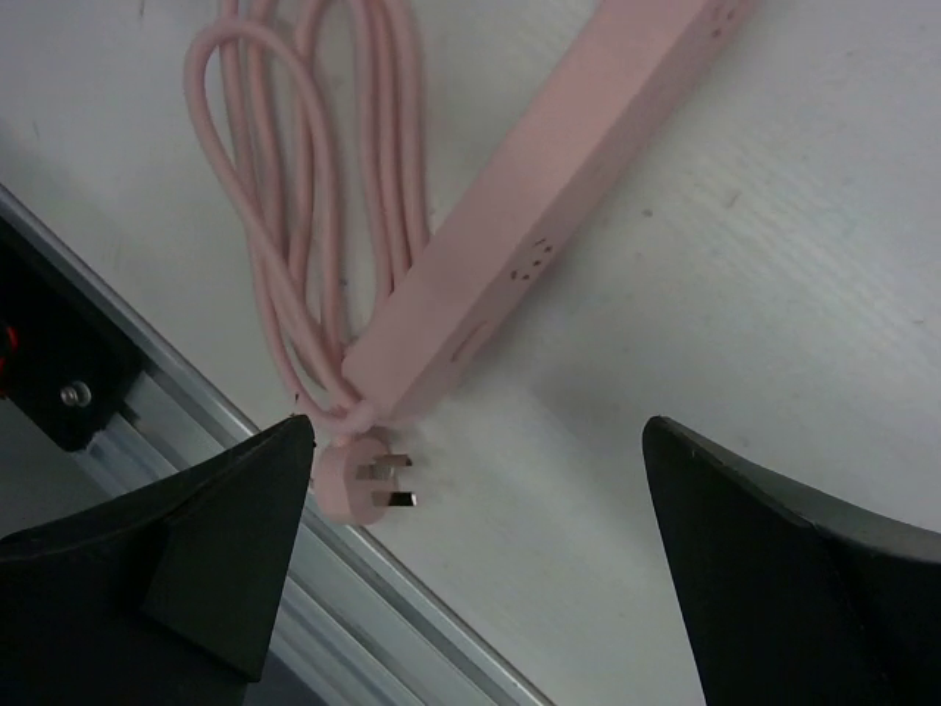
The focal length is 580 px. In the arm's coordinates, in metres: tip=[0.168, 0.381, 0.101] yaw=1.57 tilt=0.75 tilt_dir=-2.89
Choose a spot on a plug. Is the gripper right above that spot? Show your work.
Plug: at (355, 481)
Going straight down, the gripper lands at: (531, 373)
Gap right in the picture: about -0.067 m
Gap up in the picture: about -0.042 m
Picture right, in the arm's axes = (cos(yaw), sin(yaw)) = (cos(1.57), sin(1.57)) = (0.001, 1.000)
Picture up, in the arm's axes = (-sin(yaw), cos(yaw)) = (-1.000, 0.001)
Move = gap right * picture right + gap up * picture up = -0.067 * (0.001, 1.000) + (-0.042) * (-1.000, 0.001) = (0.042, -0.067) m
New position = tip + move = (0.168, 0.381) + (0.042, -0.067) = (0.210, 0.314) m
Distance to move = sqrt(0.042^2 + (-0.067)^2) = 0.079 m
Lined up (within 0.02 m)? 0.079 >= 0.02, so no
